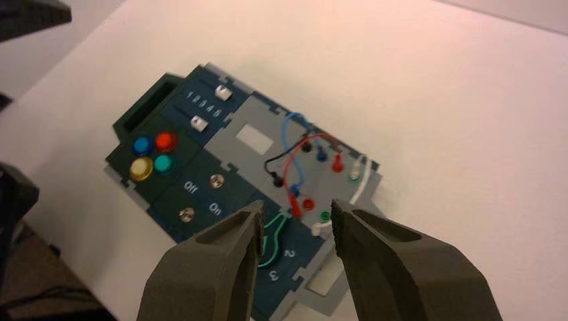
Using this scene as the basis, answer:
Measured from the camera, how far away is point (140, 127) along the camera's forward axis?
409 millimetres

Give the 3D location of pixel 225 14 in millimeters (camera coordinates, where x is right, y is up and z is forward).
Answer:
(-122, 309, 604)

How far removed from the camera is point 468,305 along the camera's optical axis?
2.73 inches

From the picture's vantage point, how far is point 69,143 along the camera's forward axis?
1.751ft

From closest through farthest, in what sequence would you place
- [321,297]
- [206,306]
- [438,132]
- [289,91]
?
[206,306] < [321,297] < [438,132] < [289,91]

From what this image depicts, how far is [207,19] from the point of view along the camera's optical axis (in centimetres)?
60.6

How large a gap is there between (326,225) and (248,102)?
199mm

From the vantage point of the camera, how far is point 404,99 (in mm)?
456

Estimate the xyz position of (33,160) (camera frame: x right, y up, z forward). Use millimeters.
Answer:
(-471, -2, 532)

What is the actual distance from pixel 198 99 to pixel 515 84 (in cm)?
48.4

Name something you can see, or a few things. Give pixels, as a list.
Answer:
- red wire [290, 160]
- blue wire [284, 130]
- black wire [268, 161]

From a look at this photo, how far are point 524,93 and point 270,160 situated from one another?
402 mm

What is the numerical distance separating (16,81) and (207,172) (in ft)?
1.822

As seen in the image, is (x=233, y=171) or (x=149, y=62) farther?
(x=149, y=62)

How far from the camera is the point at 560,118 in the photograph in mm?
406

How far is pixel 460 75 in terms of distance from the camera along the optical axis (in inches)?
18.05

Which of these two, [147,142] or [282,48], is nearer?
[147,142]

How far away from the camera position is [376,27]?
0.524 metres
